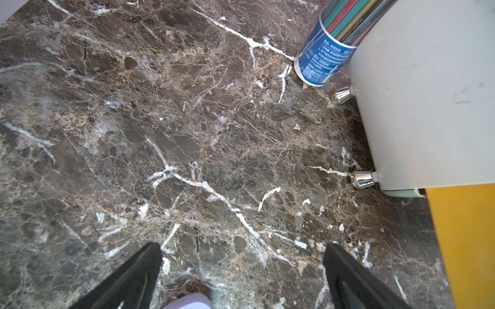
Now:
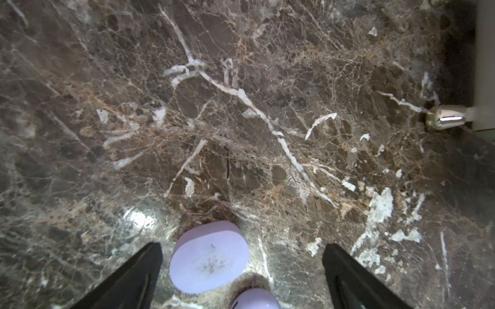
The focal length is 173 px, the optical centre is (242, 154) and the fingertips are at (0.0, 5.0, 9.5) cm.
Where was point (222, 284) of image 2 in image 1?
out of view
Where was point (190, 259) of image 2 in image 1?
out of view
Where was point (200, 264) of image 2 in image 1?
out of view
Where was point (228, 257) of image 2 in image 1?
out of view
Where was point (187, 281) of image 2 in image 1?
out of view
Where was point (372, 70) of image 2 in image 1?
[302, 152]
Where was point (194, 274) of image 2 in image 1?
out of view
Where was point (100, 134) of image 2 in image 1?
[97, 231]
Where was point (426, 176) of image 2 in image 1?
[365, 226]
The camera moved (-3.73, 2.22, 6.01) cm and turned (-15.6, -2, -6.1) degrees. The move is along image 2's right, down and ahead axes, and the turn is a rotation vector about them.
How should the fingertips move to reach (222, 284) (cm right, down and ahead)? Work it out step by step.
Same point in image 1: out of view, so can't triangulate
Estimated depth ~ 13.2 cm
Right of the camera ~ -1.5 cm
Down from the camera ~ 9.3 cm
Offset = (right, down, depth) - fingertips = (-1.5, 9.3, 13.2) - (0.0, 5.0, 9.5) = (-1.5, 4.3, 3.7) cm
Between the fingers? no
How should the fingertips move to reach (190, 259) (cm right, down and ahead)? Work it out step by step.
Same point in image 1: out of view, so can't triangulate
Estimated depth ~ 12.4 cm
Right of the camera ~ -3.7 cm
Down from the camera ~ 7.1 cm
Offset = (right, down, depth) - fingertips = (-3.7, 7.1, 12.4) - (0.0, 5.0, 9.5) = (-3.7, 2.1, 2.9) cm
Between the fingers? no
